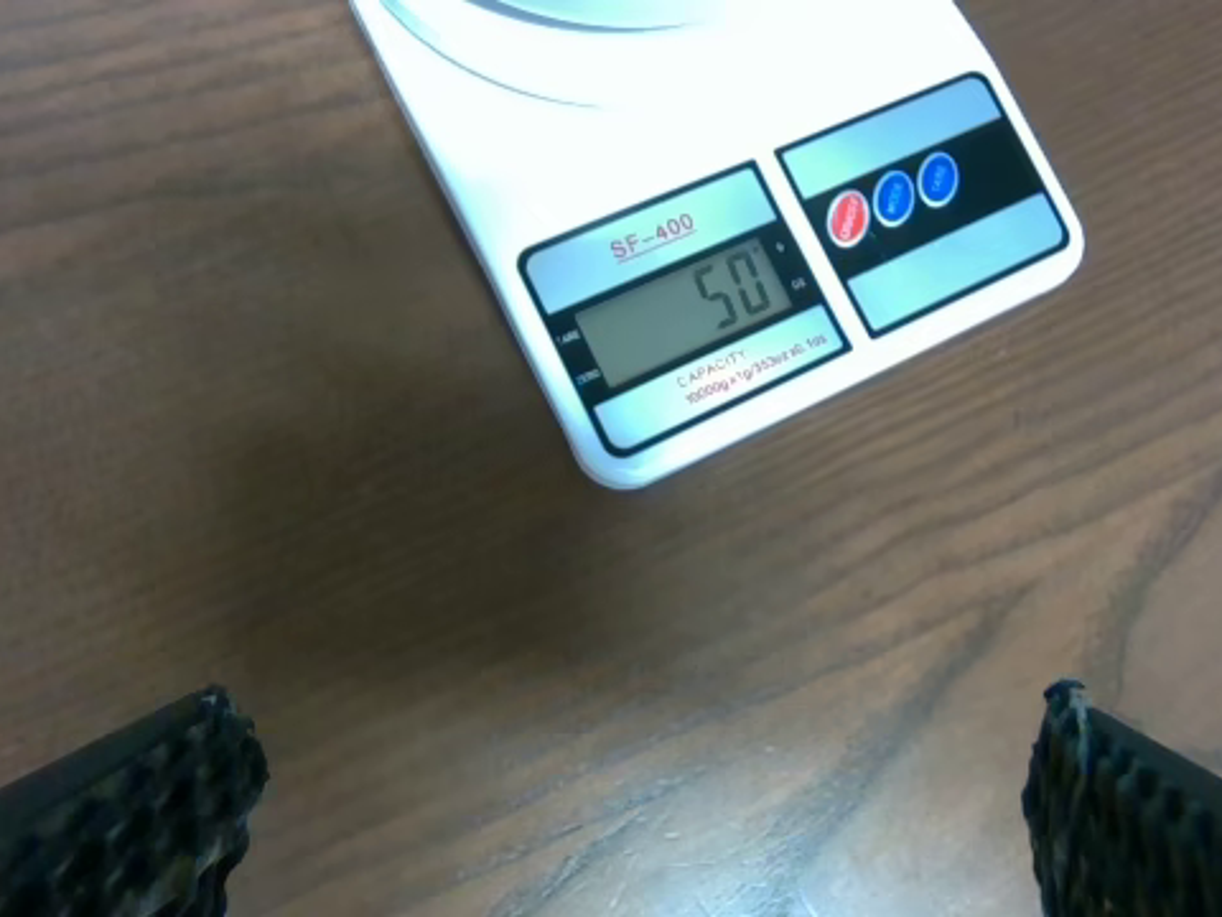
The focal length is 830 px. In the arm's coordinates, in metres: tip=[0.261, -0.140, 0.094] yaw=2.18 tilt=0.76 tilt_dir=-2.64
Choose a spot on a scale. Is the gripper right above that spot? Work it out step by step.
Scale: pixel (754, 192)
Spot straight below the gripper: (599, 734)
Error right in the image ≈ 0.034 m
Error up in the image ≈ 0.131 m
Image right, in the arm's axes = (cos(yaw), sin(yaw)) = (cos(2.18), sin(2.18)) = (-0.572, 0.820)
Image up, in the arm's axes = (-sin(yaw), cos(yaw)) = (-0.820, -0.572)
Move = error right · image right + error up · image up = 0.034 · (-0.572, 0.820) + 0.131 · (-0.820, -0.572) = (-0.127, -0.047) m
Goal = tip + move = (0.261, -0.140) + (-0.127, -0.047) = (0.134, -0.187) m
Length of the move = √((-0.127)² + (-0.047)²) = 0.135 m
Lined up (within 0.02 m)? 0.135 ≥ 0.02, so no
